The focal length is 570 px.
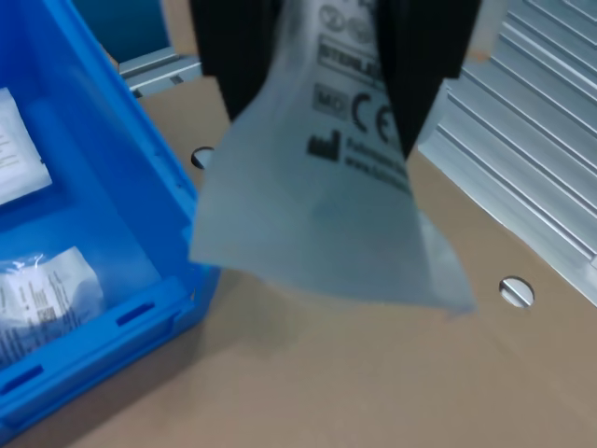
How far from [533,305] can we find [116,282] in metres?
0.280

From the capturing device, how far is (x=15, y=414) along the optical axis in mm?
277

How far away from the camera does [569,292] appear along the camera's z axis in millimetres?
412

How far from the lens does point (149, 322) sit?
30.2 centimetres

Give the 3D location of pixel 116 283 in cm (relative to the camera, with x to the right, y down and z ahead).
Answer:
(-11.7, 3.8, 36.6)

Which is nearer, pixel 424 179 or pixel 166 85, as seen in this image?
pixel 424 179

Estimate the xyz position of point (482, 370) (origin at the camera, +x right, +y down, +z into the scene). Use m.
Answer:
(0.115, 0.093, 0.368)

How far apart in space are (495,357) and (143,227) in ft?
0.782

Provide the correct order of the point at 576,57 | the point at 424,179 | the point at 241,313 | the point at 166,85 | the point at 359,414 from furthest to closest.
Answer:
1. the point at 576,57
2. the point at 166,85
3. the point at 424,179
4. the point at 241,313
5. the point at 359,414

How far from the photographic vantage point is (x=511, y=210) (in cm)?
45.6

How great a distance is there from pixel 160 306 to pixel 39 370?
0.064 metres

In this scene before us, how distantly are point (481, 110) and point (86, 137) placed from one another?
13.56 inches

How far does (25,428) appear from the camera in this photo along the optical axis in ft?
1.019

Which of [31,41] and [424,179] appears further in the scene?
[424,179]

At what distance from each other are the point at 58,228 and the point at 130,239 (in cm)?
4.5

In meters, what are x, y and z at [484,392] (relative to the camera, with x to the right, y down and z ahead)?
(0.113, 0.105, 0.359)

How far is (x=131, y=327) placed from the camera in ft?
0.973

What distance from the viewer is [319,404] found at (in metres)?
0.342

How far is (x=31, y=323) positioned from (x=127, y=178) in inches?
3.62

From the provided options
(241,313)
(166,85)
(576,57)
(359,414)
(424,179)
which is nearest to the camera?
(359,414)

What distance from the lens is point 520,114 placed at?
1.744 ft

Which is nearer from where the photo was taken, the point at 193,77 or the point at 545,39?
the point at 193,77

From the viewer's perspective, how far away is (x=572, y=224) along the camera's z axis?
0.454 m
